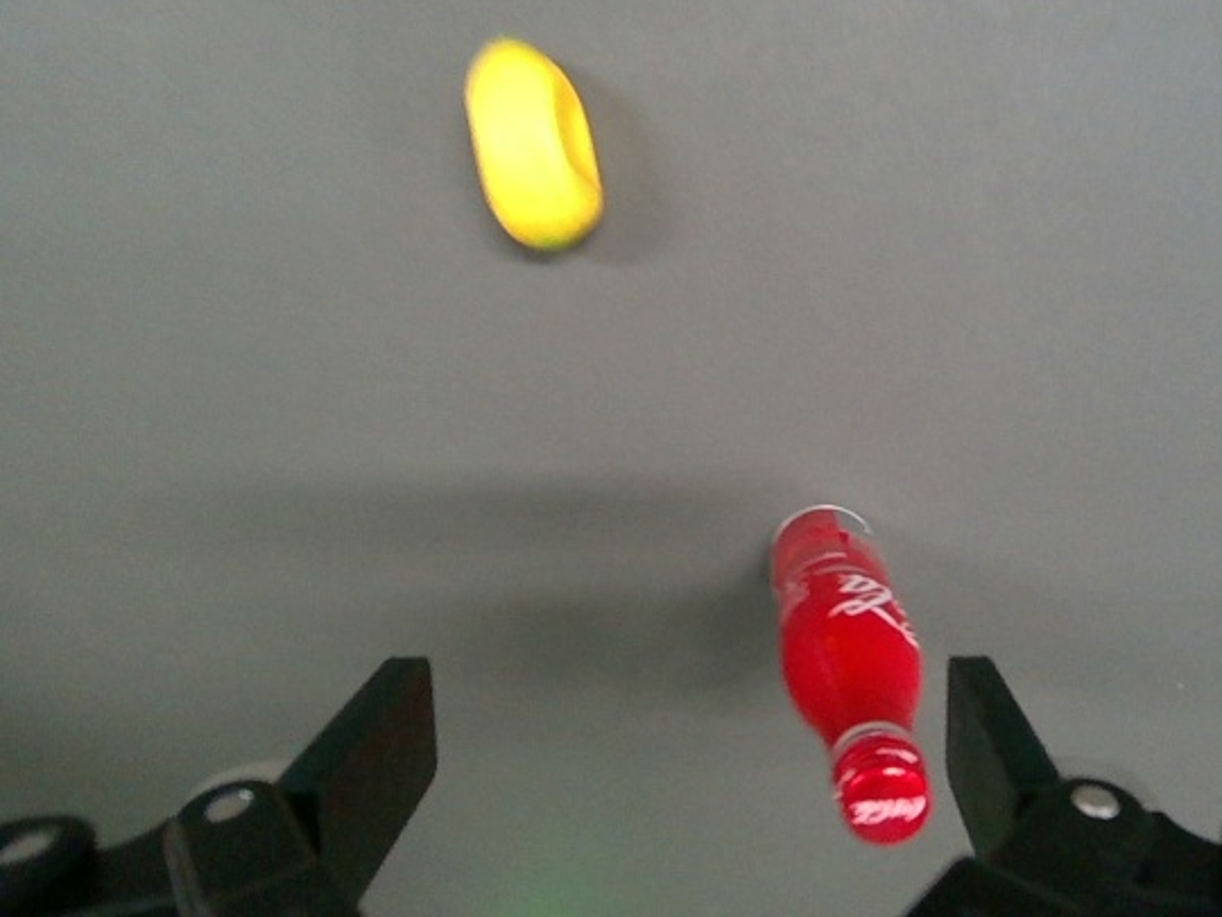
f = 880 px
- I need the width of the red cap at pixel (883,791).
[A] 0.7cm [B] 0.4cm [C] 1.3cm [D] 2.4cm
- D
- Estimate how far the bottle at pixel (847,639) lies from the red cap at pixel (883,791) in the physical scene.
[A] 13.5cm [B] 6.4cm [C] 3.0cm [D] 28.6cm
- B
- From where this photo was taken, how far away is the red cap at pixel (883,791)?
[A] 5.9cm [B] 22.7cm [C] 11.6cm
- B
